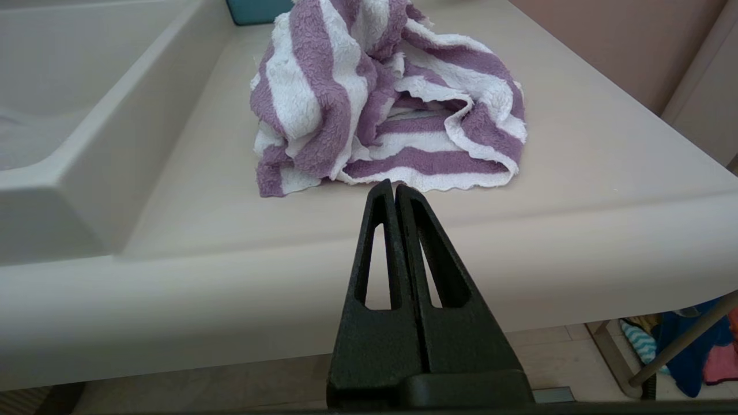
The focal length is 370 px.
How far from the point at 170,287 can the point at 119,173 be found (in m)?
0.082

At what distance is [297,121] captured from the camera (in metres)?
0.211

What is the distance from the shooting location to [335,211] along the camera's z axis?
0.756 ft

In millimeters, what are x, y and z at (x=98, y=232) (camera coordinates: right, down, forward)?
(-153, 13, 206)

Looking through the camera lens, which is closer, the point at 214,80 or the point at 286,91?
the point at 286,91

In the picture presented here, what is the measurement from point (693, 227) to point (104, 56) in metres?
0.576

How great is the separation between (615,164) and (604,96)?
95 millimetres

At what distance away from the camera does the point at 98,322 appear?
204mm

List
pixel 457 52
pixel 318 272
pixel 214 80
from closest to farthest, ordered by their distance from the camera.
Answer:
pixel 318 272, pixel 457 52, pixel 214 80

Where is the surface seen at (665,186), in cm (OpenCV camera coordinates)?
(18.5, -1.4, 23.0)

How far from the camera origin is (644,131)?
0.272 m

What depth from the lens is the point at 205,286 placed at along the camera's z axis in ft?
0.668

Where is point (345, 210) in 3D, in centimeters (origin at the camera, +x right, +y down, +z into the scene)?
(-1.6, 0.1, 23.1)

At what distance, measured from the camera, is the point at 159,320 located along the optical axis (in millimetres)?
205

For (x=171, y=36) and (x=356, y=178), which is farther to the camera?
(x=171, y=36)

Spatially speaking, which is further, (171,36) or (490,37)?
(490,37)

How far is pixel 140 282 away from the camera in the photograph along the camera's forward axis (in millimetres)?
206

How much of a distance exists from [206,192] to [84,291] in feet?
0.291

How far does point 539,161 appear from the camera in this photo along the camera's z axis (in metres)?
0.256

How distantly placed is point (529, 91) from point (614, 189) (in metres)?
0.129

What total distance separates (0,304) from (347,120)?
219 millimetres

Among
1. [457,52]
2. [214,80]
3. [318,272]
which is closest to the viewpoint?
[318,272]

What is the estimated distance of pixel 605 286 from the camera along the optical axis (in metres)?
0.214
